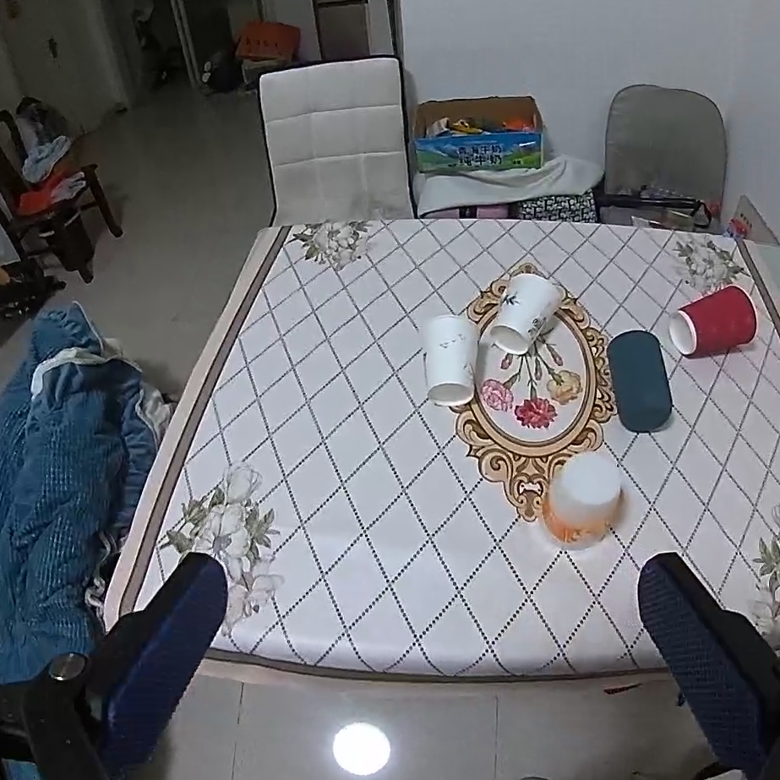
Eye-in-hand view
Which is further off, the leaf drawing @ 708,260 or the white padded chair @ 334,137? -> The white padded chair is farther.
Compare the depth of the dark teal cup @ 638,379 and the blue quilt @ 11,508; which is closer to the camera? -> The dark teal cup is closer to the camera.
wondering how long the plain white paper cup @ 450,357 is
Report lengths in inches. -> I'd guess 4.3 in.
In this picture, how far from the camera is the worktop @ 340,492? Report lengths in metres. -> Around 0.554 m.
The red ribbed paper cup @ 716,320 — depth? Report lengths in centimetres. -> About 60.4 cm from the camera.
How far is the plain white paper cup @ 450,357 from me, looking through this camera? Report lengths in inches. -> It's 23.1 in away.
